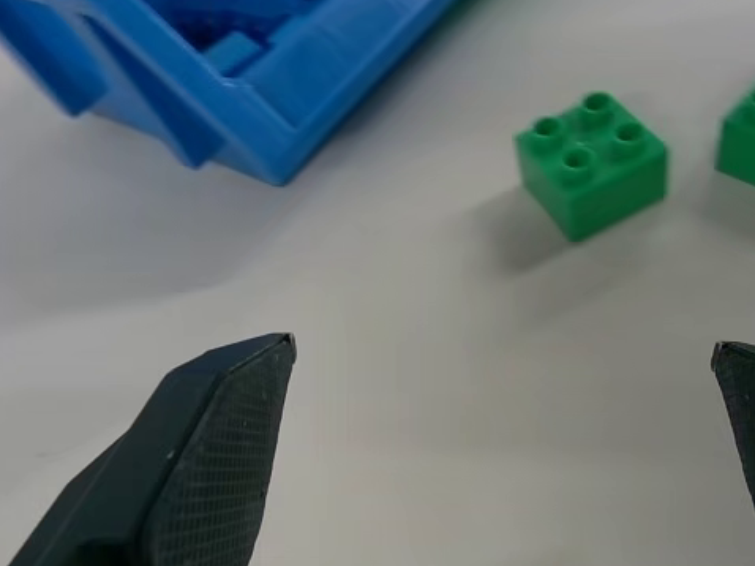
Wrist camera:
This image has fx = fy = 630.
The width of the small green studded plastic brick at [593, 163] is 3.6 cm.
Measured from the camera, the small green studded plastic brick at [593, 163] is 16.0 cm away.
